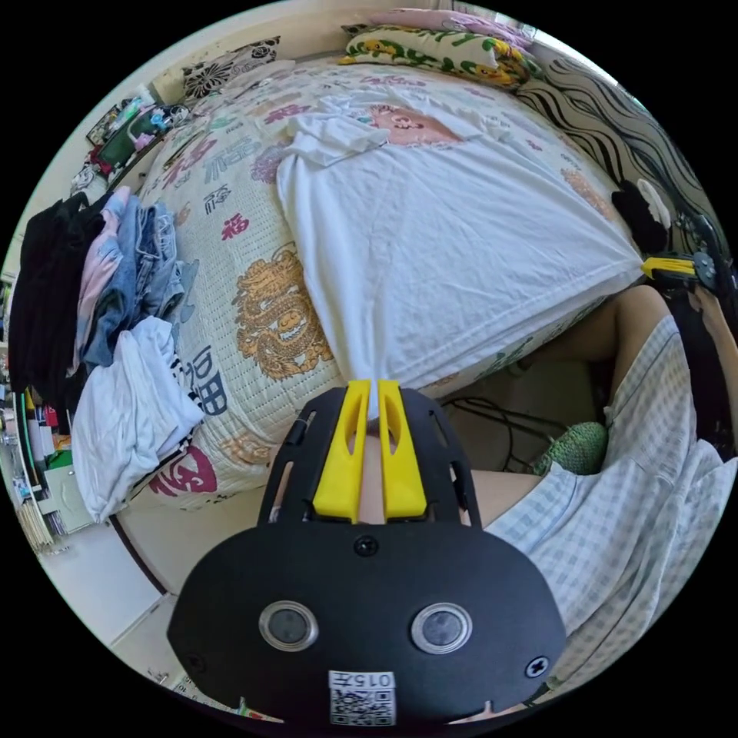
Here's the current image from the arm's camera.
camera range to the spot at pixel (420, 208) (m) = 0.221
distance from the spot at pixel (226, 357) to the spot at pixel (217, 460) (m) = 0.134
the spot at pixel (498, 294) distance from viewpoint (m) = 0.217
the spot at pixel (204, 436) distance from lens (m) = 0.218
the spot at pixel (217, 460) observed depth (m) = 0.225
the spot at pixel (184, 447) / the spot at pixel (360, 347) distance (m) = 0.239
estimated depth of the spot at pixel (226, 357) (m) = 0.216
3D distance between the spot at pixel (498, 294) and the spot at pixel (420, 208) (m) = 0.146
